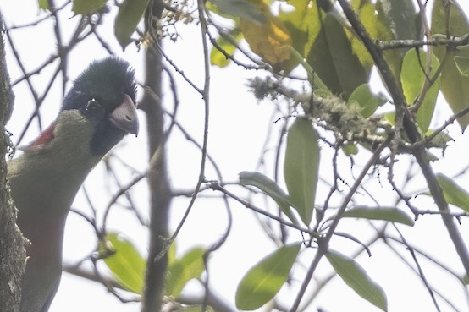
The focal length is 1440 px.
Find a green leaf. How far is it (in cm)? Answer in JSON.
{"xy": [302, 167], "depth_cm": 79.0}
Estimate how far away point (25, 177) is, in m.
1.090
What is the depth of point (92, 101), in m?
1.154
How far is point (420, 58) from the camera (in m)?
0.795
